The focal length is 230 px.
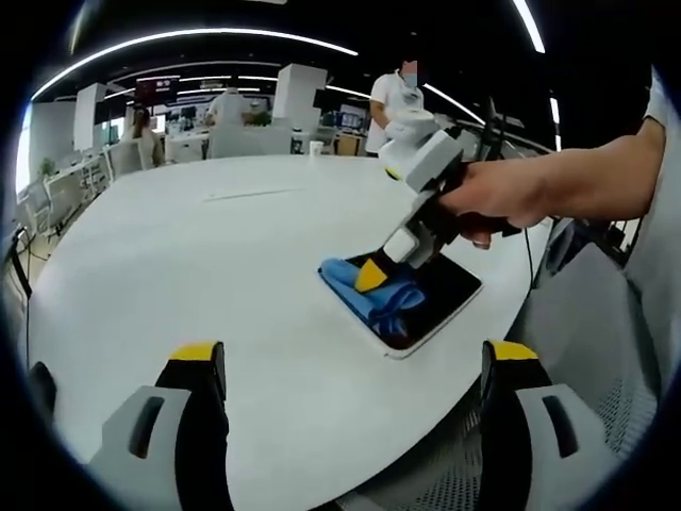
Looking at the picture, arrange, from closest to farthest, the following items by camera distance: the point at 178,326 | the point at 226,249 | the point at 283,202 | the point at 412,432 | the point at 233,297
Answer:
the point at 412,432 < the point at 178,326 < the point at 233,297 < the point at 226,249 < the point at 283,202

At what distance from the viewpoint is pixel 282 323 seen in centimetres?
22.7

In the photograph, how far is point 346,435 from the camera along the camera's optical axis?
0.443 feet

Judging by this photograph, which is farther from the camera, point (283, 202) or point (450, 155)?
point (283, 202)

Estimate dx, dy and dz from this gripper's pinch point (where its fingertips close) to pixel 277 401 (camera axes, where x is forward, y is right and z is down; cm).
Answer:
(2.6, -5.8, 7.4)

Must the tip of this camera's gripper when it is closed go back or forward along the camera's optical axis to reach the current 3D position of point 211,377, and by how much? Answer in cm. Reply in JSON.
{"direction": "back", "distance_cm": 5.7}

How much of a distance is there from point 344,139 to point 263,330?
4.11m

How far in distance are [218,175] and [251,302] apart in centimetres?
68.3

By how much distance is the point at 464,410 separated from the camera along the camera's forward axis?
0.16m

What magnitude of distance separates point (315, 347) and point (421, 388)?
11.3 centimetres

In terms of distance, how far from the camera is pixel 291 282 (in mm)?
286

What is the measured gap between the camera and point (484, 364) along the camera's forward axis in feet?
0.28

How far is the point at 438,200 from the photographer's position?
187 millimetres

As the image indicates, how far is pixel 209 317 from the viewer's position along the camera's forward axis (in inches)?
8.14

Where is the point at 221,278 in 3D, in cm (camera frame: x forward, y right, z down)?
(26.5, -17.0, 3.6)

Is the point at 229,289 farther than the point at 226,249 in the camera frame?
No

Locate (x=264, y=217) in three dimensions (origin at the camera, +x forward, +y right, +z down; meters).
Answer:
(0.446, -0.178, -0.071)

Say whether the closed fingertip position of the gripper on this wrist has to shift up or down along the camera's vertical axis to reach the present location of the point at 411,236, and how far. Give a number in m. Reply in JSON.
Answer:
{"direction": "up", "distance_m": 0.063}

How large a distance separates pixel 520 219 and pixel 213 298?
33.8 cm

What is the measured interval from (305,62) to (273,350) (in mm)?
5535

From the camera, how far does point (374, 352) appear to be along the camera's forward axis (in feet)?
0.70

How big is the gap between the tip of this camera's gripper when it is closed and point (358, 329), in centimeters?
11.9

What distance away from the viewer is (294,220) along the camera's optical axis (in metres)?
0.45

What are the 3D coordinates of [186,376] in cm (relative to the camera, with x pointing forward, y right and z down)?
(6.2, -6.5, 5.0)

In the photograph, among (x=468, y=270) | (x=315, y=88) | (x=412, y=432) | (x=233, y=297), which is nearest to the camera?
(x=412, y=432)

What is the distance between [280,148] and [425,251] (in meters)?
1.17
